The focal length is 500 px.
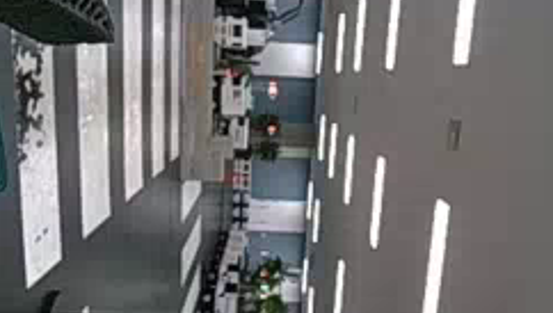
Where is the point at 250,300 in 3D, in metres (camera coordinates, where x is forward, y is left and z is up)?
(10.517, 0.556, -3.103)

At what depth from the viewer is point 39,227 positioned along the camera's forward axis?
2524 millimetres

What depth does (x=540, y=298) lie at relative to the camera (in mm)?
2686

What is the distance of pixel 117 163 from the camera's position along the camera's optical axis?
3.793 metres

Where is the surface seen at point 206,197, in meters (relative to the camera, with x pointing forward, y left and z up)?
(9.675, 1.341, -0.812)

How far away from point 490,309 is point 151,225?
3252 mm

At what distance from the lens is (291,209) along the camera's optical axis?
1252.9 cm

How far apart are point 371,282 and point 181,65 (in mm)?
3802

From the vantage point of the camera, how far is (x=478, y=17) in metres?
3.796

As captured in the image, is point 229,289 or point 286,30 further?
point 286,30

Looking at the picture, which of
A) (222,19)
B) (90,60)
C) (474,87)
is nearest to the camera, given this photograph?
(90,60)

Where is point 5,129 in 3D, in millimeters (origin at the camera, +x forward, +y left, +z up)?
(2165, 1153, 114)

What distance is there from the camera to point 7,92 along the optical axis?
2.163 meters

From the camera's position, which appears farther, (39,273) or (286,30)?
(286,30)

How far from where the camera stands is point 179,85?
6.261 m

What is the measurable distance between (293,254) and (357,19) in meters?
6.334

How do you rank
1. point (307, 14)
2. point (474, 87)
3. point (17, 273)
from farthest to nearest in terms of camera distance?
point (307, 14), point (474, 87), point (17, 273)

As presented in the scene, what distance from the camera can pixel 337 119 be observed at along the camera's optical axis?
1039.0cm

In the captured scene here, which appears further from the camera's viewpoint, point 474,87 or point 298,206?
point 298,206

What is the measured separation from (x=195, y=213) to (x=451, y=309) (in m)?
5.002

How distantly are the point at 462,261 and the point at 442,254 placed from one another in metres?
0.430

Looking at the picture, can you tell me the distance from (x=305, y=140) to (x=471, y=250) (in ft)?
29.364

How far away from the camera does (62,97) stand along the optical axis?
9.046ft
